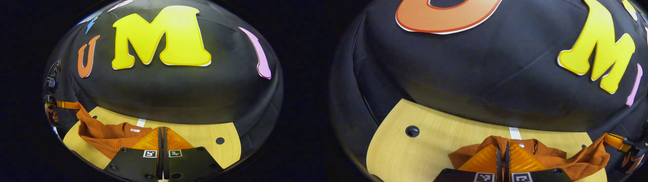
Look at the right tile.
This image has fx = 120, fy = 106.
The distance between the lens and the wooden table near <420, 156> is 9.8 in.
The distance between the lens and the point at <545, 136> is 17.6 in.
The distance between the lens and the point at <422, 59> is 9.6 in.
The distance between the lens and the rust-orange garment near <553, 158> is 8.8 in.
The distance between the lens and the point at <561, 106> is 11.6 in.
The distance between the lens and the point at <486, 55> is 9.1 in.
